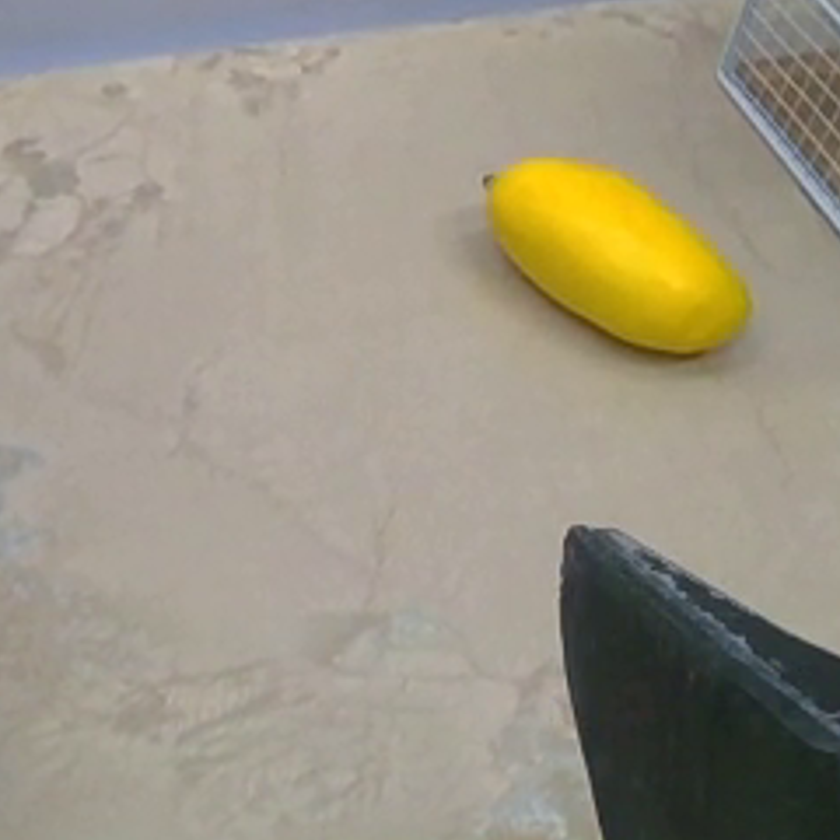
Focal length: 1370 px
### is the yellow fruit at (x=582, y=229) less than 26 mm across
nope

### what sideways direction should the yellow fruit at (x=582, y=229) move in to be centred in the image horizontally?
left

